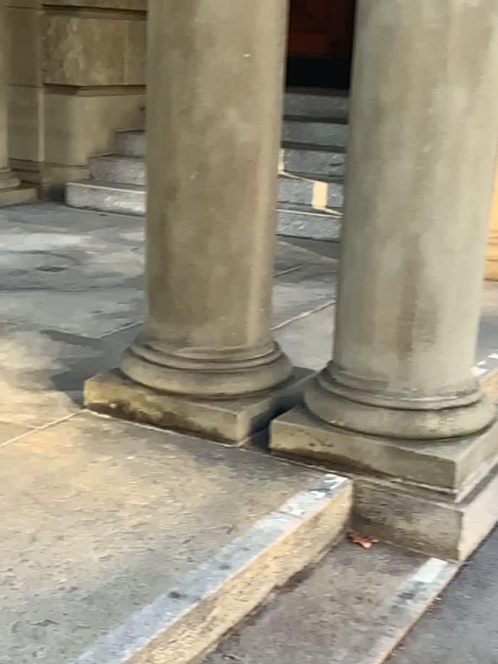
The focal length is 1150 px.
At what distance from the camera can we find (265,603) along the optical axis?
2.78 metres

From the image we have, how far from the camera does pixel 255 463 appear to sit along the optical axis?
3.30 metres

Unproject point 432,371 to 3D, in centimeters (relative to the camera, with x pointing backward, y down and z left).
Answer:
(-326, 11, -52)

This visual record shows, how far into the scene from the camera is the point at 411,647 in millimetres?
2686

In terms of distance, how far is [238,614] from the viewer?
8.84 feet

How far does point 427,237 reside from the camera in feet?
10.4

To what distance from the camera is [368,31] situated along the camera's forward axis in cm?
312

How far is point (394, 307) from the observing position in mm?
3227

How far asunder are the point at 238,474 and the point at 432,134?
3.49 feet

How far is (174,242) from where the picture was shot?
3.50 meters

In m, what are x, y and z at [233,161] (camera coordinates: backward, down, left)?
(-3.43, -0.50, 0.05)

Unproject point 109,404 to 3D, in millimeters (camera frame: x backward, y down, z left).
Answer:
(-3540, 224, 431)

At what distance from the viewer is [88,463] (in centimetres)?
319
